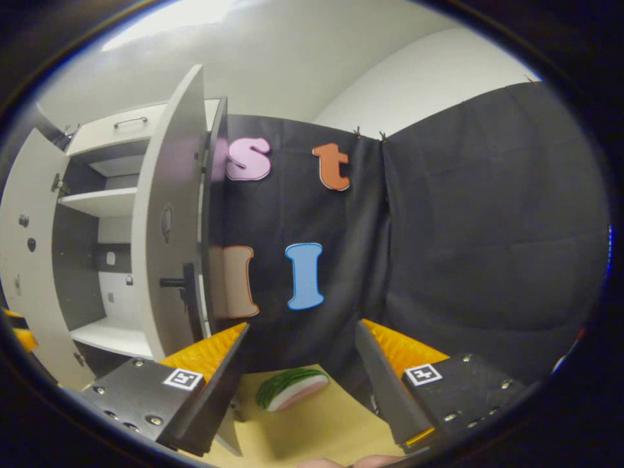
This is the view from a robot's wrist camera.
* **the black cloth wall at (468, 247) depth from viewpoint (centimetres):** 64.7
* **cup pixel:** no cup in view
* **distance the spot at pixel (437, 318) to the spot at pixel (461, 305) (centimetres):** 13.2
* **d(the toy watermelon slice at (290, 389), the spot at pixel (228, 186)) (centimetres):** 84.2
